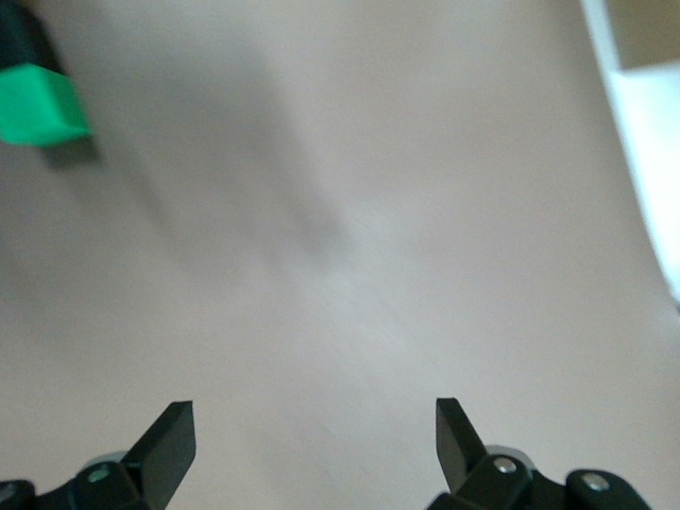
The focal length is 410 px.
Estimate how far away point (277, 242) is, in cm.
30.7
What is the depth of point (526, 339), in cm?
35.3
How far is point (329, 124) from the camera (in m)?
0.295
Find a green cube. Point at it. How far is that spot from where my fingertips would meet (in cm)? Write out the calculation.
Where the fingertips would meet: pixel (315, 406), depth ≈ 16.4 cm
Green cube: pixel (40, 114), depth ≈ 23.8 cm
Ahead = object depth − fingertip depth = 23.8 − 16.4 = 7.4 cm
Right of the fingertips ≈ -16.5 cm
Down from the fingertips ≈ -14.3 cm
Straight-line distance = √(ahead² + right² + down²) = √(7.4² + (-16.5)² + (-14.3)²) = 23.1 cm
